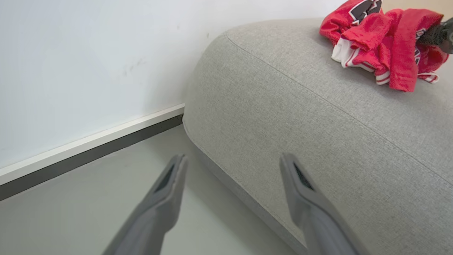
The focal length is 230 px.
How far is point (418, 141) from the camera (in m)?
0.272
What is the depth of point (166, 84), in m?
0.546
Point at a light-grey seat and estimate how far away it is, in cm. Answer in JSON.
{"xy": [408, 157], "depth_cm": 26.6}
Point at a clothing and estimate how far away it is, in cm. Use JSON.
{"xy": [373, 36], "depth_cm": 29.8}
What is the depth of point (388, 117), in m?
0.289
